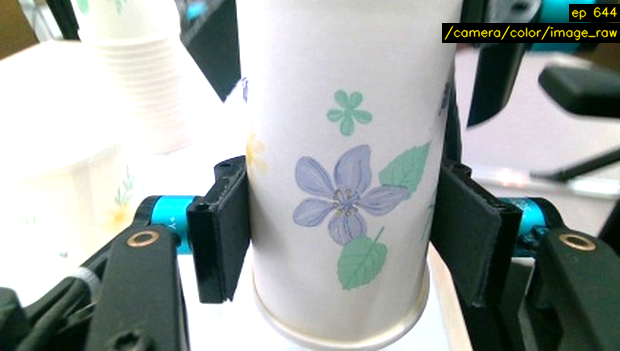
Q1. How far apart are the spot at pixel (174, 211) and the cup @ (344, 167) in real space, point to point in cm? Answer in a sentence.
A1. The direct distance between the spot at pixel (174, 211) and the cup @ (344, 167) works out to 4.5 cm.

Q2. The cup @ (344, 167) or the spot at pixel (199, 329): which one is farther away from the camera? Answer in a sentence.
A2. In this photo, of the cup @ (344, 167) and the spot at pixel (199, 329), the more distant one is the spot at pixel (199, 329).

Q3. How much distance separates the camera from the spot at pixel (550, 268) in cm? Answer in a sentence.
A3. Seen from the camera, the spot at pixel (550, 268) lies at a depth of 6.3 cm.

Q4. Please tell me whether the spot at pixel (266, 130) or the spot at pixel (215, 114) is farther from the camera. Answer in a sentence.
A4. In this photo, of the spot at pixel (266, 130) and the spot at pixel (215, 114), the more distant one is the spot at pixel (215, 114).

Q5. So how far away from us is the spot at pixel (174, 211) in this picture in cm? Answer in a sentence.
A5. The spot at pixel (174, 211) lies at roughly 8.1 cm from the camera.

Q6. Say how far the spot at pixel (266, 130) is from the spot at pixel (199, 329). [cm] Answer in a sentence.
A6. The spot at pixel (266, 130) and the spot at pixel (199, 329) sit about 13.4 cm from each other.

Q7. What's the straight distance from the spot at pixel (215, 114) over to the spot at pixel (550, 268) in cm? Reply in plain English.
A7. Straight-line distance, the spot at pixel (215, 114) to the spot at pixel (550, 268): 31.3 cm.

